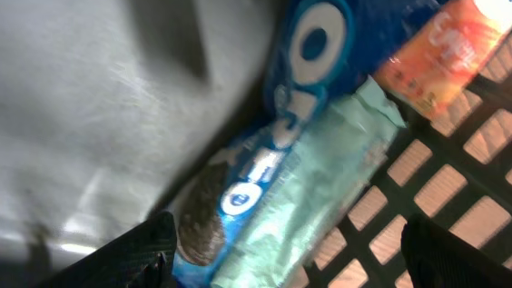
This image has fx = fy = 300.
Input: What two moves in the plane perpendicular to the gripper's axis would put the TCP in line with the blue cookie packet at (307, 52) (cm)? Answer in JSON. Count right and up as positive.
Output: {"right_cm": 0.8, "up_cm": 4.8}
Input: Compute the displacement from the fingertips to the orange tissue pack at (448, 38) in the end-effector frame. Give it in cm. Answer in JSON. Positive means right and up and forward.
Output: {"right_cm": 7.0, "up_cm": 5.0, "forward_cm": 5.9}
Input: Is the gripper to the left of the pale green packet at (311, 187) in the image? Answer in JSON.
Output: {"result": true}
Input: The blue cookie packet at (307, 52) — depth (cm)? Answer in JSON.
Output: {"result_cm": 11.1}
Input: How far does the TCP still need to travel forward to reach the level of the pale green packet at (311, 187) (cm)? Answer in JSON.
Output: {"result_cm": 2.9}
